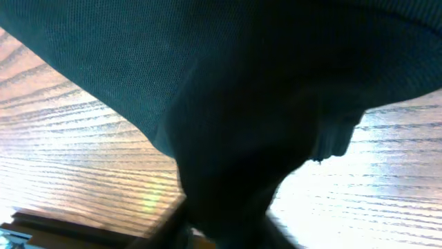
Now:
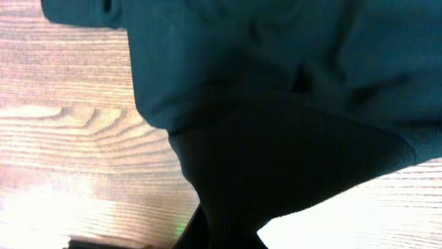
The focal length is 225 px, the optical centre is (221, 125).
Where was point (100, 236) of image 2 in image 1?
[43, 209]
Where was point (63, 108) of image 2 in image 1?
out of view
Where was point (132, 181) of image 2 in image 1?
[36, 127]
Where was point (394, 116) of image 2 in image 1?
out of view
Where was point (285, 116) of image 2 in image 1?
out of view
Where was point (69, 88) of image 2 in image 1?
out of view
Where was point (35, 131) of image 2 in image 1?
out of view
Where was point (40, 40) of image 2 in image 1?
out of view
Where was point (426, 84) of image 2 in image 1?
out of view
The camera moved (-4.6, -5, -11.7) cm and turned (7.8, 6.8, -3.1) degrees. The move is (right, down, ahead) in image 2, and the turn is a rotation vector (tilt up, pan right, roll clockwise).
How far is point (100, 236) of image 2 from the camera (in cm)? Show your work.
Match in image 1: (43, 209)
Lens distortion: small
With the camera's turn undone = (43, 209) rotated by (-7.8, -6.8, 3.1) degrees = (-26, 246)
Shift in x = -26 - 100 = -126 px
Pixels from centre = -26 - 221 = -247 px
Depth = (focal length * move right - pixels from centre * move ahead) / shift = (225 * (-4.6) - (-247) * (-11.7)) / (-126) = (-1035 - 2889.9) / (-126) = -3924.9 / (-126) = 31.2 cm
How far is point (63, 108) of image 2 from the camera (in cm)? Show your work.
Match in image 1: out of view, so can't triangulate
Depth by eye ≈ 23.0 cm
